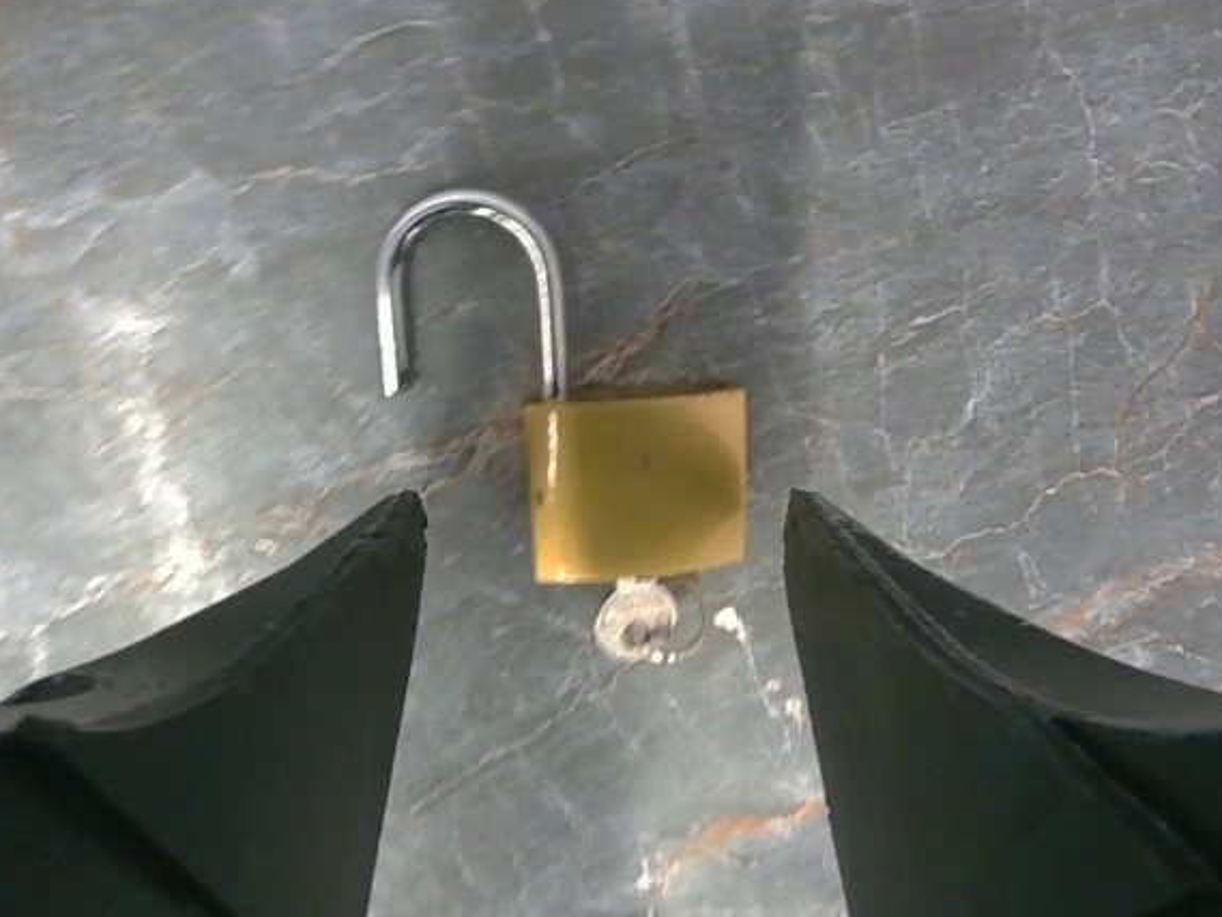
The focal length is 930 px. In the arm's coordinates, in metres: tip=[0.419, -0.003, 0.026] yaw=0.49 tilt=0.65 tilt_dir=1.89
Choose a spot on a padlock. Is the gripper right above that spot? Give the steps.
Padlock: at (638, 449)
Spot straight below the gripper: (602, 505)
Gap right in the image ≈ 0.006 m
Gap up in the image ≈ 0.009 m
Image right, in the arm's axes = (cos(yaw), sin(yaw)) = (cos(0.49), sin(0.49)) = (0.882, 0.471)
Image up, in the arm's axes = (-sin(yaw), cos(yaw)) = (-0.471, 0.882)
Move = gap right * image right + gap up * image up = 0.006 * (0.882, 0.471) + 0.009 * (-0.471, 0.882) = (0.001, 0.011) m
Target = tip + move = (0.419, -0.003) + (0.001, 0.011) = (0.420, 0.008) m
Length of the move = sqrt(0.001^2 + 0.011^2) = 0.011 m
Lined up (within 0.02 m)? 0.011 < 0.02, so yes
